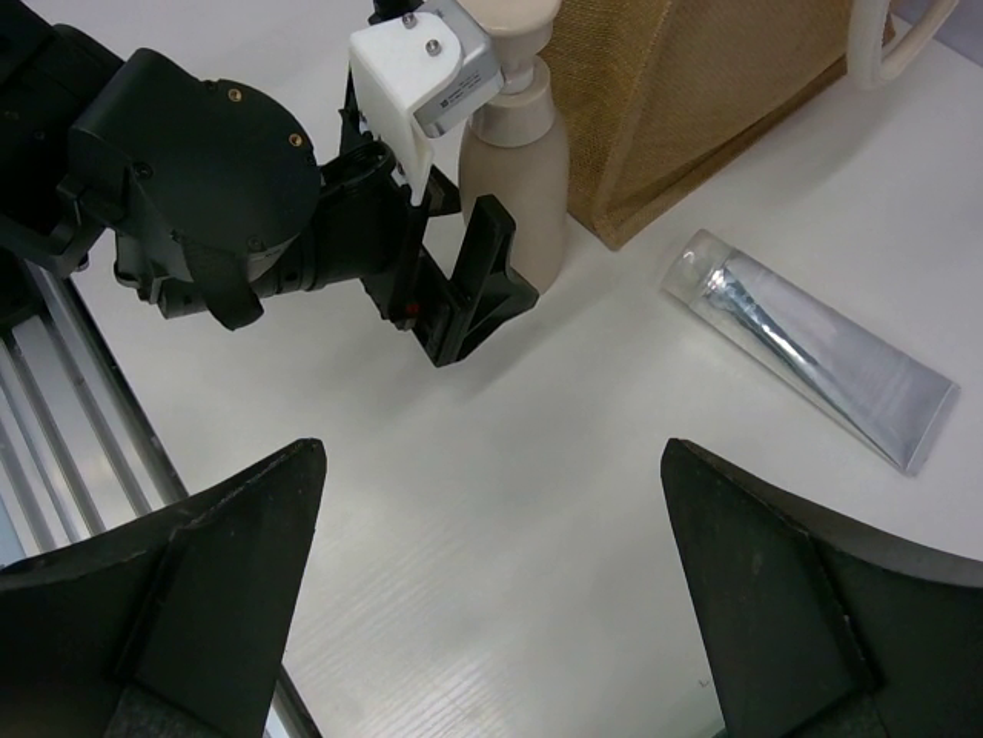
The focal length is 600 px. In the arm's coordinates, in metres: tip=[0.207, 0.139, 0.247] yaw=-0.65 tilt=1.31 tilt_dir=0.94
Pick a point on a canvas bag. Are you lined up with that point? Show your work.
Canvas bag: pixel (691, 108)
Where the gripper would land if lowered straight down: (513, 573)
Offset right in the picture: about 0.121 m
Offset up in the picture: about 0.272 m
Picture right, in the arm's axes = (cos(yaw), sin(yaw)) = (cos(-0.65), sin(-0.65)) = (0.796, -0.605)
Picture up, in the arm's axes = (-sin(yaw), cos(yaw)) = (0.605, 0.796)
Move = offset right * picture right + offset up * picture up = 0.121 * (0.796, -0.605) + 0.272 * (0.605, 0.796) = (0.261, 0.143) m
Goal = tip + move = (0.207, 0.139) + (0.261, 0.143) = (0.468, 0.282) m
Distance to move = sqrt(0.261^2 + 0.143^2) = 0.298 m
Lined up (within 0.02 m)? 0.298 >= 0.02, so no
